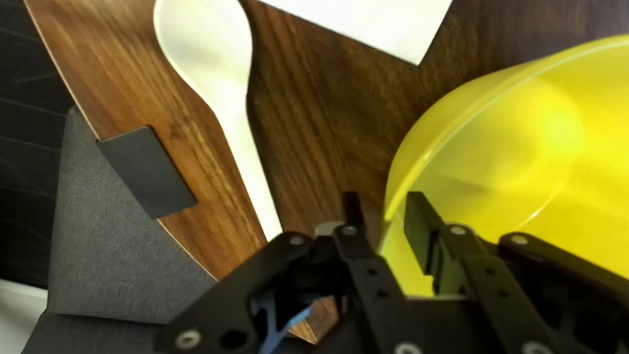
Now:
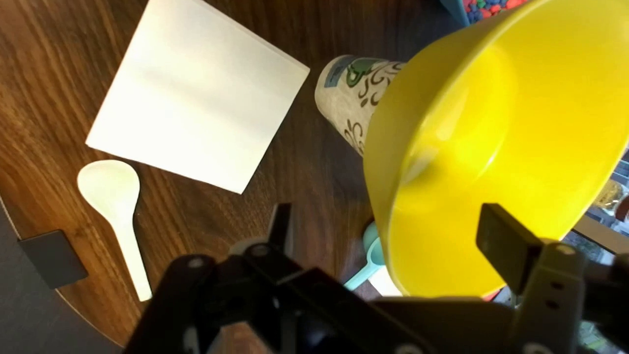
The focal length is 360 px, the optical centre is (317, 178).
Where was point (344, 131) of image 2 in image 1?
out of view
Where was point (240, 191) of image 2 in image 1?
[415, 61]
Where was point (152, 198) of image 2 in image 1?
[275, 72]
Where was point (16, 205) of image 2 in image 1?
[81, 80]
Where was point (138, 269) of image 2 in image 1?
[262, 195]
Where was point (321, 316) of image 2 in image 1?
on the gripper
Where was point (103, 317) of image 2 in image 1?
[224, 266]
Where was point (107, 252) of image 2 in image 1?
[218, 166]
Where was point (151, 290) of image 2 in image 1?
[283, 231]
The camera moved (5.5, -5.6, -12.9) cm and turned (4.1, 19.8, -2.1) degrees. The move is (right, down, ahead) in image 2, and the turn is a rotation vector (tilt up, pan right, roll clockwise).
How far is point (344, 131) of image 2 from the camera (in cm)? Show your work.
Match in image 1: out of view, so can't triangulate
Depth ~ 26.6 cm
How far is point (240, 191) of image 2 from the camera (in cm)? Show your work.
Match in image 1: (415, 61)
Lens distortion: small
Corrected for the turn = (415, 61) rotated by (-4.1, -19.8, 2.1) degrees = (291, 94)
Parallax in y = 94 - 191 = -97 px
Pixels from centre = 94 - 178 = -84 px
Depth = (focal length * move down - pixels from centre * move ahead) / parallax = (360 * (-5.6) - (-84) * (-12.9)) / (-97) = (-2016 - 1083.6) / (-97) = -3099.6 / (-97) = 32.0 cm
